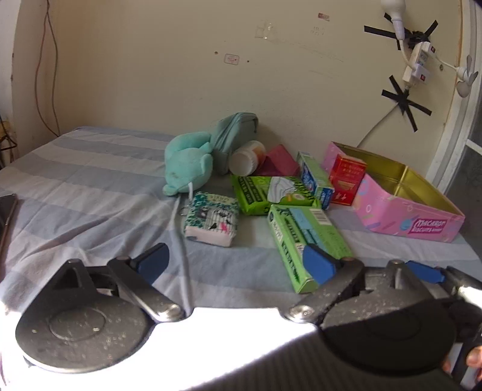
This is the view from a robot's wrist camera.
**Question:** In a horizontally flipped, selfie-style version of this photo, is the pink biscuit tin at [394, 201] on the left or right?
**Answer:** left

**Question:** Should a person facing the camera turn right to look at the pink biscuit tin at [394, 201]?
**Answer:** no

